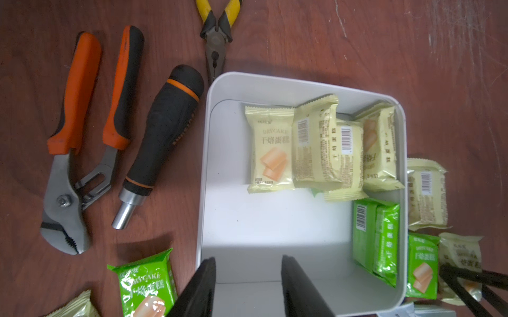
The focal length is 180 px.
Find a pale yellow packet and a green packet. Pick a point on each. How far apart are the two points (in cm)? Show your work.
Pale yellow packet: at (270, 121), depth ≈ 19.5 cm
Green packet: at (145, 276), depth ≈ 16.2 cm
Offset in the image plane ≈ 18.3 cm
Depth offset = 19.5 − 16.2 = 3.3 cm
Total distance = √(offset in the image plane² + depth offset²) = √(18.3² + 3.3²) = 18.6 cm
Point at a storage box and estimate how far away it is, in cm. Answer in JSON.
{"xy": [253, 228], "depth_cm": 19.6}
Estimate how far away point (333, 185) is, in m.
0.174
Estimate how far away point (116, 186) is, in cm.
17.7
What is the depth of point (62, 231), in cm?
15.8
